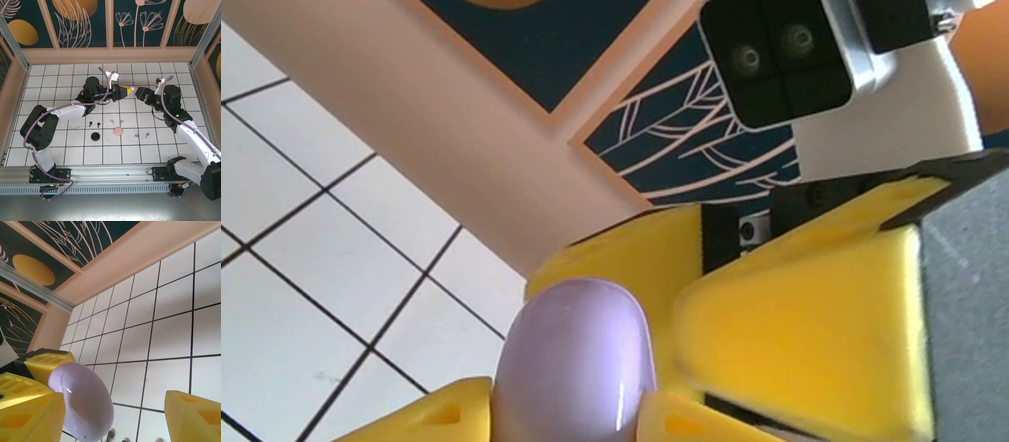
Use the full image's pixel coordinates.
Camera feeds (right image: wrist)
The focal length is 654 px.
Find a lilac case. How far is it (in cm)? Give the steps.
Pixel: (571, 427)
Edges: (494, 427), (635, 427)
Apparent size = 635 - 494 = 141 px
True size ≈ 1.8 cm
Depth = focal length * true size / apparent size = 654 * 1.8 / 141 = 8.3 cm
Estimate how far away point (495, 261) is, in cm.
58.9
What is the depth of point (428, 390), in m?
0.423
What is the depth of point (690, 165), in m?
0.619
